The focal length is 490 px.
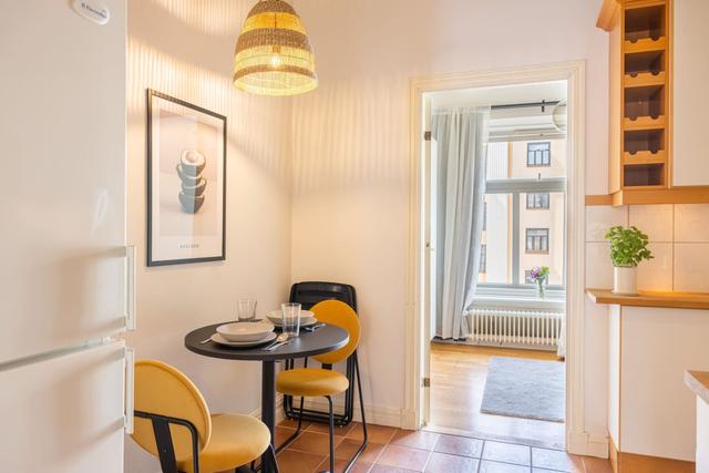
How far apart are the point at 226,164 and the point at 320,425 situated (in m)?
1.75

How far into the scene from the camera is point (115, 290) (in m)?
1.17

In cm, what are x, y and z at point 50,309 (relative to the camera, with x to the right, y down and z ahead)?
(-63, 15, 101)

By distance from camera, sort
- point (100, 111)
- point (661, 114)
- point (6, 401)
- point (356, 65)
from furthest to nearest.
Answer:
point (356, 65) → point (661, 114) → point (100, 111) → point (6, 401)

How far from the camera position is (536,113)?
5.18 metres

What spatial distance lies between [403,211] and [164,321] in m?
1.58

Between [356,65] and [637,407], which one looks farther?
[356,65]

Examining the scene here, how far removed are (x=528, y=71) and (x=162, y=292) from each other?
2.34 metres

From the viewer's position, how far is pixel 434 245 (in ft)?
17.1

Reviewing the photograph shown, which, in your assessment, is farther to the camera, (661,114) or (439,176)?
(439,176)

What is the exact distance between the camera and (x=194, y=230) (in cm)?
244

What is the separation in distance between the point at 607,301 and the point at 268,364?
167 centimetres

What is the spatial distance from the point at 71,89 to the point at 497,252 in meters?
5.36

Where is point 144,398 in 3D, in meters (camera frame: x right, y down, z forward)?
(-0.69, 0.53, 1.60)

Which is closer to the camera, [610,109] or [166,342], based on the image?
[166,342]

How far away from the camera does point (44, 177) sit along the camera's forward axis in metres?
0.99

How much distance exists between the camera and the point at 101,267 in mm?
1125

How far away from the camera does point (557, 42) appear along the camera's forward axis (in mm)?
2811

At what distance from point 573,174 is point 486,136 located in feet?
8.39

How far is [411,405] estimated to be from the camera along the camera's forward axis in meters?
3.12

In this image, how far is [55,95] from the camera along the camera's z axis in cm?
101

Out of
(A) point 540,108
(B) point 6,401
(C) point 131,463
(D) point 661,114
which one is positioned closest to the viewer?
(B) point 6,401

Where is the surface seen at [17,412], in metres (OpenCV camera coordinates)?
(-0.65, 0.34, 0.94)
